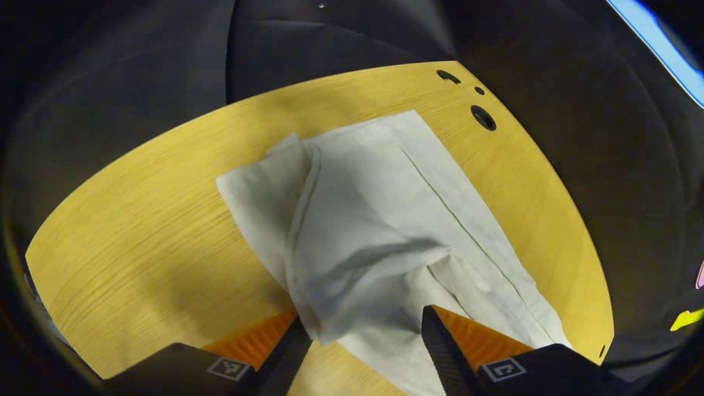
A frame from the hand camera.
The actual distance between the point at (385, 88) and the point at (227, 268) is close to 27.5 centimeters.
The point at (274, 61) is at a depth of 40.8 centimeters.
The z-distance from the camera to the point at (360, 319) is 14.4 centimeters.
